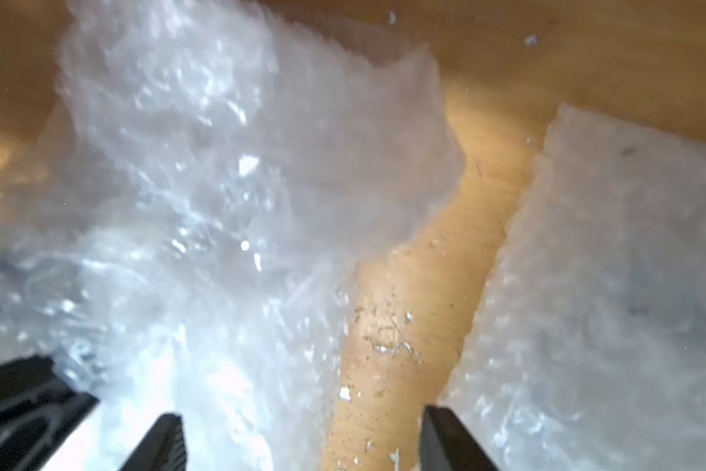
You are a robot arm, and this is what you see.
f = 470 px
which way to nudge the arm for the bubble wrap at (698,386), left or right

Right.

